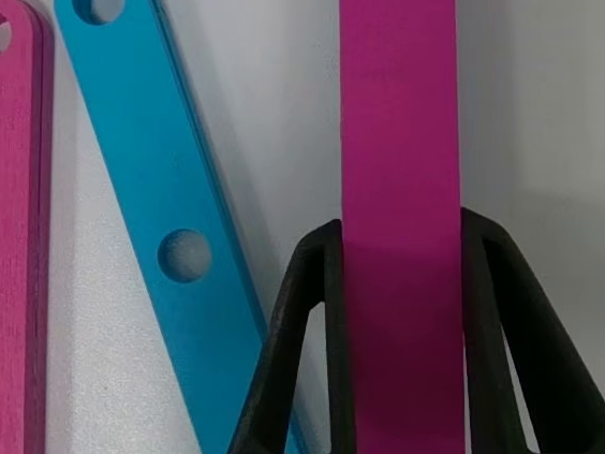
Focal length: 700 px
### How far from the camera would you say the slanted blue strip located at (157, 187) is, in centimeters? Round it. Write numbers in words.
thirteen centimetres

### What's the depth of the point at (41, 11) in this frame, in centimeters? Round it. Write numbers in words.
fourteen centimetres

### The point at (448, 271) and the point at (71, 387): which of them is farther from the lens?
the point at (71, 387)

### What is the depth value of the point at (307, 208), in centimeters? Round it. Write numbers in words.
thirteen centimetres

### At what distance from the camera does the point at (188, 283) appear, in centimeters? Round it. Write numbers in words.
thirteen centimetres

### What is the distance between the camera and the point at (40, 375), in centimeters? Round it. Write numbers in words.
fourteen centimetres

### What is the depth value of the point at (600, 319), in centimeters? Round it. Write numbers in words.
thirteen centimetres

